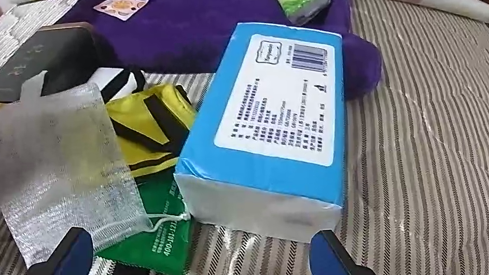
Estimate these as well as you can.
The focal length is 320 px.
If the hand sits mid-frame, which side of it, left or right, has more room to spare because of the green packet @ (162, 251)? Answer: right
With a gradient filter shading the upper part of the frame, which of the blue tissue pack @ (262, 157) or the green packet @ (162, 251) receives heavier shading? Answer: the blue tissue pack
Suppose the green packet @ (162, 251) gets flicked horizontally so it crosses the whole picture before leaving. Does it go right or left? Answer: right
